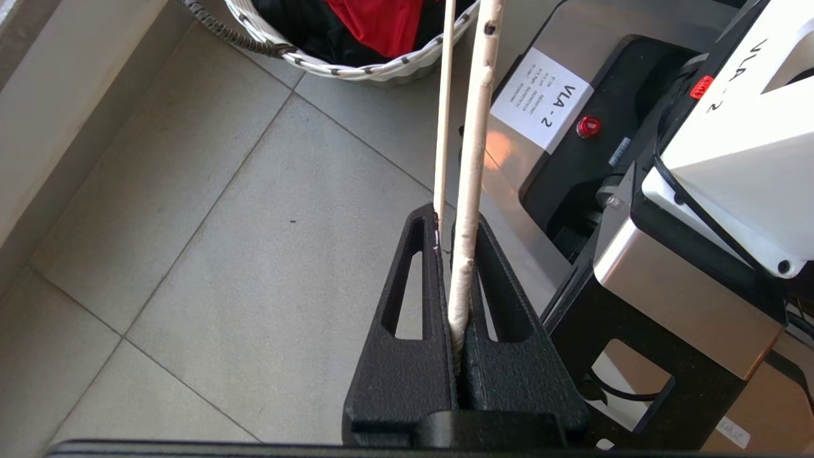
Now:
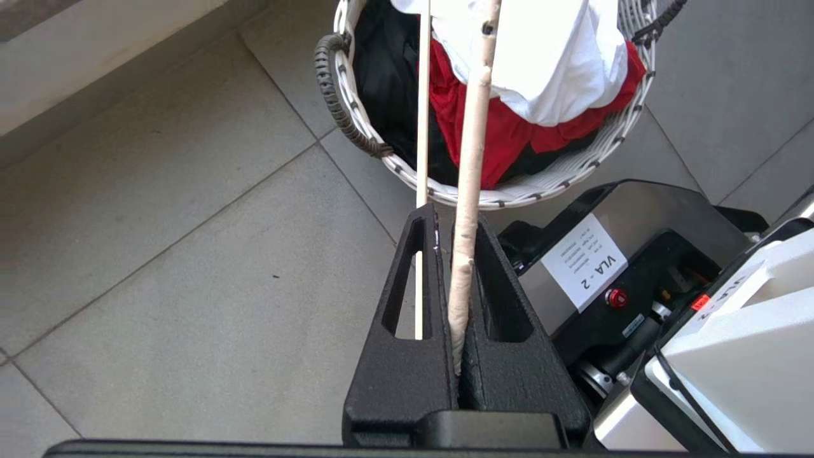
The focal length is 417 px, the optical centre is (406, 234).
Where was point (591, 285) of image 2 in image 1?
[553, 121]
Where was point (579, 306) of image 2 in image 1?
[546, 147]
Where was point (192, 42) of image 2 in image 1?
[163, 42]
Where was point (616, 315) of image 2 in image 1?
[595, 147]
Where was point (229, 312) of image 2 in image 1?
[265, 262]
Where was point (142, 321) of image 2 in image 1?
[201, 286]
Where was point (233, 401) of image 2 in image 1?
[290, 337]
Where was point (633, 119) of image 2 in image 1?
out of view
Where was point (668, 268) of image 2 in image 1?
[645, 79]
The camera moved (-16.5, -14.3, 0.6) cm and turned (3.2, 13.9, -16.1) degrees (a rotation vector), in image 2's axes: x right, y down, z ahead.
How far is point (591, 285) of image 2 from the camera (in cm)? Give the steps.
Same point in image 1: (553, 121)
Lens distortion: small
Corrected for the turn = (553, 121) rotated by (-3.2, -13.9, 16.1) degrees = (467, 180)
Disparity in x = 467 − 591 = -124 px
Pixels from centre = 467 − 406 = 61 px
Depth = (focal length × move right − pixels from centre × move ahead) ÷ disparity = (417 × (-16.5) − 61 × 0.6) ÷ (-124) = (-6880.5 − 36.6) ÷ (-124) = -6917.1 ÷ (-124) = 55.8 cm
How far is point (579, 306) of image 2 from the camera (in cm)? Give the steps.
Same point in image 1: (546, 147)
Lens distortion: small
Corrected for the turn = (546, 147) rotated by (-3.2, -13.9, 16.1) degrees = (455, 201)
Disparity in x = 455 − 579 = -124 px
Pixels from centre = 455 − 406 = 49 px
Depth = (focal length × move right − pixels from centre × move ahead) ÷ disparity = (417 × (-16.5) − 49 × 0.6) ÷ (-124) = (-6880.5 − 29.4) ÷ (-124) = -6909.9 ÷ (-124) = 55.7 cm
